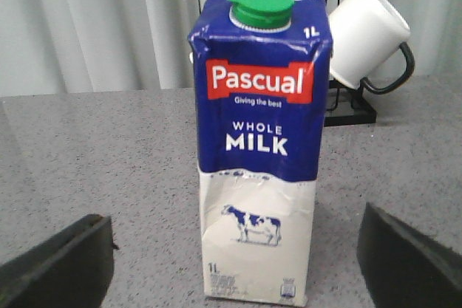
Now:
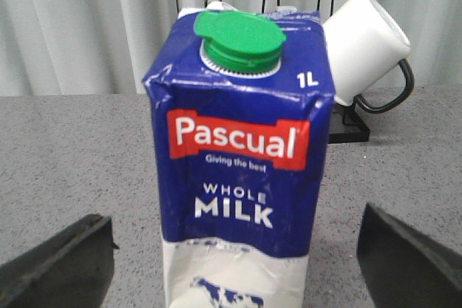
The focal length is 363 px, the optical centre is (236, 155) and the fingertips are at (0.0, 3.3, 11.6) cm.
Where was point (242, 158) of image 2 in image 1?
[262, 97]
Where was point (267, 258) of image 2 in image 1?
[283, 183]
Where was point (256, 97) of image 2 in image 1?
[272, 46]
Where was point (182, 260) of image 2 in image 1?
[216, 189]
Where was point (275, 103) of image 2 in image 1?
[287, 49]
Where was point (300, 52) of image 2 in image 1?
[306, 14]
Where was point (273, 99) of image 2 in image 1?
[285, 46]
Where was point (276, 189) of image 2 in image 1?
[289, 121]
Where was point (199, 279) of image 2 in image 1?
[228, 207]
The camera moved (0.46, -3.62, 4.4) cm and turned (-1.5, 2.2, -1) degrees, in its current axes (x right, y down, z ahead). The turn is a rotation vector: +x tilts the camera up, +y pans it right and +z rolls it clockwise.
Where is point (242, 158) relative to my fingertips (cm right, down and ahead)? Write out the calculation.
In image 1: (262, 97)
Lens distortion: small
Without the rotation = (262, 97) rotated by (1.5, -2.2, 1) degrees = (249, 88)
Parallax in y = 88 - 158 = -70 px
Pixels from centre = 88 - 155 = -67 px
Depth = (focal length * move down - pixels from centre * move ahead) / parallax = (363 * (-3.62) - (-67) * 4.4) / (-70) = (-1314.06 - (-294.8)) / (-70) = -1019.26 / (-70) = 14.6 cm
Right of the camera = (x - centre x) * depth / focal length = (242 - 236) * 14.6 / 363 = 0.2 cm
Down from the camera = (y - centre y) * depth / focal length = (158 - 155) * 14.6 / 363 = 0.1 cm
From the fingertips = (right, down, depth) - fingertips = (0.2, 0.1, 14.6) - (0.0, 3.3, 11.6) = (0.2, -3.2, 3.0) cm
Between the fingers? no
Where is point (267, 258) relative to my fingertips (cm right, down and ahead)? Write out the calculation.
In image 1: (283, 183)
Lens distortion: small
Without the rotation = (283, 183) rotated by (1.5, -2.2, 1) degrees = (268, 174)
Parallax in y = 174 - 258 = -84 px
Pixels from centre = 174 - 155 = 19 px
Depth = (focal length * move down - pixels from centre * move ahead) / parallax = (363 * (-3.62) - 19 * 4.4) / (-84) = (-1314.06 - 83.6) / (-84) = -1397.66 / (-84) = 16.6 cm
Right of the camera = (x - centre x) * depth / focal length = (267 - 236) * 16.6 / 363 = 1.4 cm
Down from the camera = (y - centre y) * depth / focal length = (258 - 155) * 16.6 / 363 = 4.7 cm
From the fingertips = (right, down, depth) - fingertips = (1.4, 4.7, 16.6) - (0.0, 3.3, 11.6) = (1.4, 1.4, 5.0) cm
Between the fingers? no
